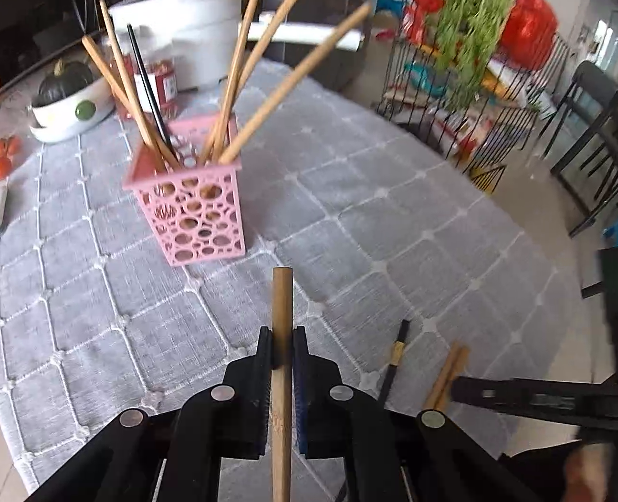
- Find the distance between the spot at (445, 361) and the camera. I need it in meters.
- 0.205 m.
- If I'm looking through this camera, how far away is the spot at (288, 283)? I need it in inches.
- 4.9 in.
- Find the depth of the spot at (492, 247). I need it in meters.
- 0.281 m.
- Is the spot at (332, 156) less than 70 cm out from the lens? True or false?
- True.
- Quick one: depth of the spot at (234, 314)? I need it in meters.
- 0.213 m.
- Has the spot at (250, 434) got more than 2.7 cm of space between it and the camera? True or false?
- True.
